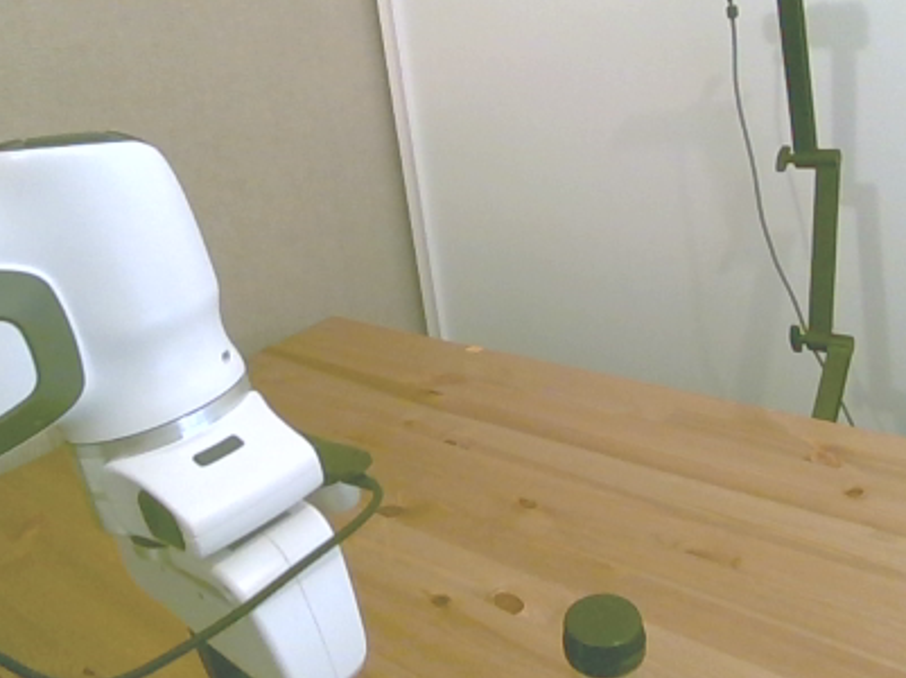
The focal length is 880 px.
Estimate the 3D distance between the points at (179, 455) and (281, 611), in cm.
7.9
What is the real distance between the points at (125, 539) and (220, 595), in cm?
12.5
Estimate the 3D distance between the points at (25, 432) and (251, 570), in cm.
10.6
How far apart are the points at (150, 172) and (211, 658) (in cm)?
26.5
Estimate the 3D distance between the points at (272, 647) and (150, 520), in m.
0.075
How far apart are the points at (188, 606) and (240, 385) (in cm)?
12.1
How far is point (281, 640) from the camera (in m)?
0.355
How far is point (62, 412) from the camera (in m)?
0.360
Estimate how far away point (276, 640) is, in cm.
35.4
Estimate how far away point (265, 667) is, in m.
0.377
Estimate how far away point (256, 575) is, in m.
0.356
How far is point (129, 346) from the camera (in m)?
0.377
